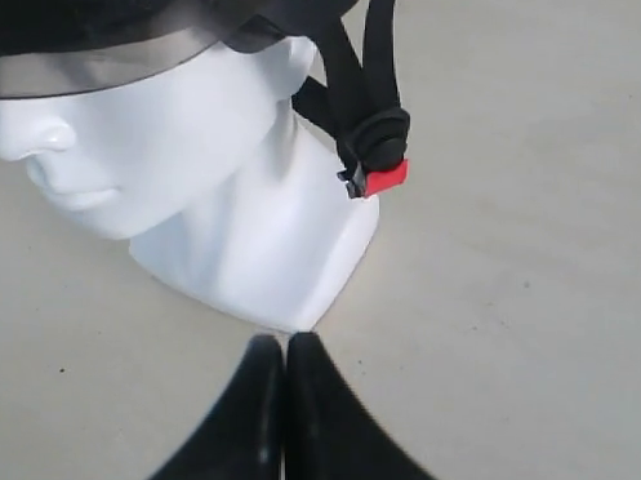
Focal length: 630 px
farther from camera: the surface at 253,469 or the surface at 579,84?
the surface at 579,84
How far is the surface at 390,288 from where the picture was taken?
0.47 m
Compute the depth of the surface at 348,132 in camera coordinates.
0.30 m
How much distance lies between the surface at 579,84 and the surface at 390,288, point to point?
0.26 m
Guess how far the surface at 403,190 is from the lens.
0.52 m
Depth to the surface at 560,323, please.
0.44 m
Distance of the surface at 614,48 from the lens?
0.58 m
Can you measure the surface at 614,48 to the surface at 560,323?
0.28 m
